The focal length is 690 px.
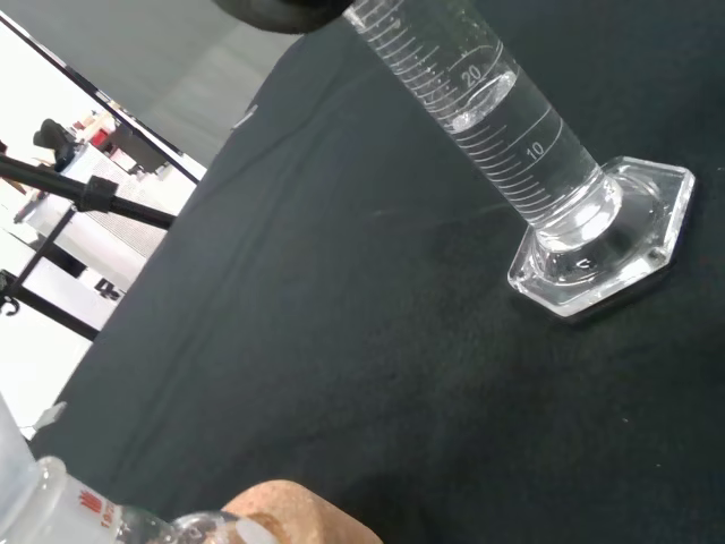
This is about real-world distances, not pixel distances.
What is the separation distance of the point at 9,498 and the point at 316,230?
0.27 m

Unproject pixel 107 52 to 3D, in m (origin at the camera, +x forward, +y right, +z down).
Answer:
(1.951, -0.722, -0.618)

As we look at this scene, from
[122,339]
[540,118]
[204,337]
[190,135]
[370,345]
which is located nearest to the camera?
[540,118]

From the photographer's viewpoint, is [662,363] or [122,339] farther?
[122,339]

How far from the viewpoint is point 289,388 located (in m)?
0.31

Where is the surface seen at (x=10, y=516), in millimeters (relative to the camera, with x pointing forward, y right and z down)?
(155, -79, 54)

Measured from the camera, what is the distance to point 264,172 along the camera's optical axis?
0.59 m

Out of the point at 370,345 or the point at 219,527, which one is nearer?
the point at 219,527

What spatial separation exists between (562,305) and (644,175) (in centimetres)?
4.9

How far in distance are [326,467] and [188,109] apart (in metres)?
1.95

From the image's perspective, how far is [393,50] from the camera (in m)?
0.18

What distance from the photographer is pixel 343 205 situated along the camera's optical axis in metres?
0.40

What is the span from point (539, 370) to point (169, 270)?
0.47 m

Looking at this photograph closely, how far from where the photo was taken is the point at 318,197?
0.45 metres

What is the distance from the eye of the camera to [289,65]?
841mm

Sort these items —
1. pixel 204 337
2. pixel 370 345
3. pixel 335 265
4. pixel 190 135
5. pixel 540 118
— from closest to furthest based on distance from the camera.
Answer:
pixel 540 118, pixel 370 345, pixel 335 265, pixel 204 337, pixel 190 135

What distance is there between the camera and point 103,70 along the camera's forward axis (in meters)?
2.00

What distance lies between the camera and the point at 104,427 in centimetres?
45.8

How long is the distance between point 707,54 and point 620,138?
4.0cm

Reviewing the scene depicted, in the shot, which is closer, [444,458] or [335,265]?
[444,458]

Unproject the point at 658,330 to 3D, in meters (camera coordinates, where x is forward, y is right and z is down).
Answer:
(0.180, 0.076, 0.015)

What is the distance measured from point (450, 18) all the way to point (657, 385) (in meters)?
0.10

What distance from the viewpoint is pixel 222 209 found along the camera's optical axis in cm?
61.5
